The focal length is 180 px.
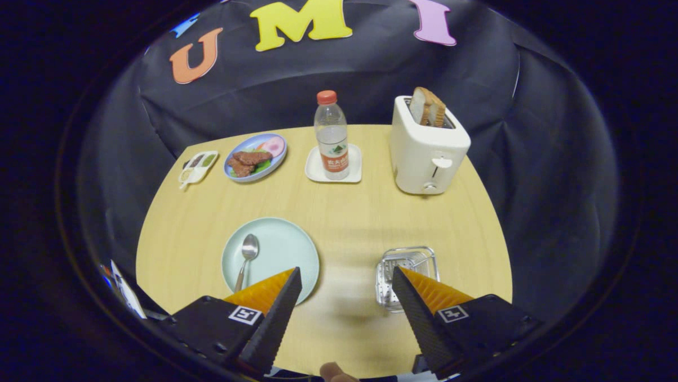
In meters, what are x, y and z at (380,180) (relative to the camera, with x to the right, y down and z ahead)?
(0.096, -0.027, 0.419)

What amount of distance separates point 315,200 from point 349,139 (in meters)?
0.253

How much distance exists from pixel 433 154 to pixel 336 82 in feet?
1.635

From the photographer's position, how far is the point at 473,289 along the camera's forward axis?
0.726 feet

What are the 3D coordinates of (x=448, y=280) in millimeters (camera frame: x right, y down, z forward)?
(199, 190, 249)

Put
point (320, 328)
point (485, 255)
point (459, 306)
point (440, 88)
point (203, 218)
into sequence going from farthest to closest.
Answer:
point (440, 88) → point (203, 218) → point (485, 255) → point (320, 328) → point (459, 306)

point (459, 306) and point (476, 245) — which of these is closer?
point (459, 306)

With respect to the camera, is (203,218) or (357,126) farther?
(357,126)

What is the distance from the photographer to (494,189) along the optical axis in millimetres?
615

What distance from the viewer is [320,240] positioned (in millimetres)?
337

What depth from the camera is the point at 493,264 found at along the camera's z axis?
242 mm

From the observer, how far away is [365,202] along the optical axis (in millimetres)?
385

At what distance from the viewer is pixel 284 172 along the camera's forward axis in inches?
18.54

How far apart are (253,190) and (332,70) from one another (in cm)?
52.4

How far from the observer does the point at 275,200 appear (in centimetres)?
41.1

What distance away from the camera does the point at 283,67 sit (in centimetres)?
48.4

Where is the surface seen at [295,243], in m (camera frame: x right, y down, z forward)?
(-0.085, 0.114, 0.326)

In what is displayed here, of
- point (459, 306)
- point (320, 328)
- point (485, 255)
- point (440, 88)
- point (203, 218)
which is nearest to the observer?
point (459, 306)

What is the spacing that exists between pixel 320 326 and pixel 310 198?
12.12 inches

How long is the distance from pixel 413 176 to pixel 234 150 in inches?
20.98

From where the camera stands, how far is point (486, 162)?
648mm

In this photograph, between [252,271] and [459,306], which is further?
[252,271]

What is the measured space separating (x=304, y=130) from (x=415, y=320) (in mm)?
642
